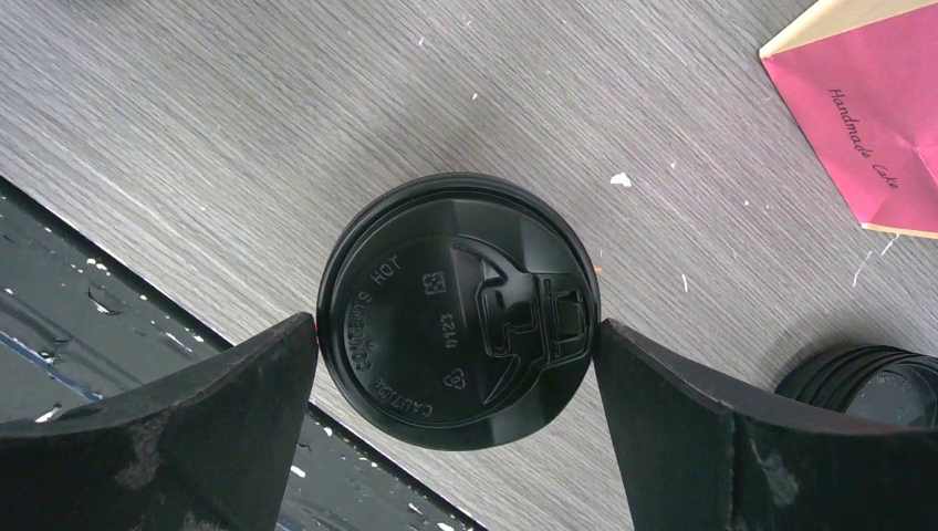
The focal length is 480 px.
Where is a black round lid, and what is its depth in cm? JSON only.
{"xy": [457, 310], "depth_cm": 13.6}
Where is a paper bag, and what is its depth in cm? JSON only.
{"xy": [851, 60], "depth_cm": 18.6}
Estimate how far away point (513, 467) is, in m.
0.265
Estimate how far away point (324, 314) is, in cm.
14.1
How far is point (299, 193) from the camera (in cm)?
23.0
